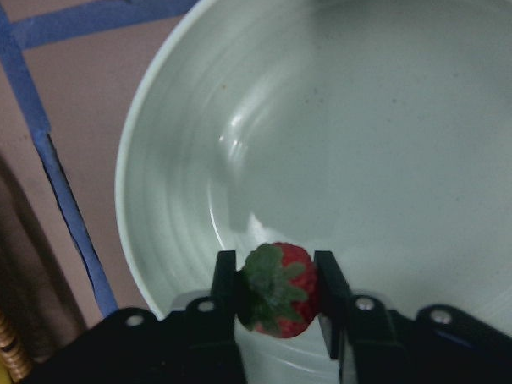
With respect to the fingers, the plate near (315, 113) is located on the right.
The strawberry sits 3 centimetres from the gripper's fingertips.
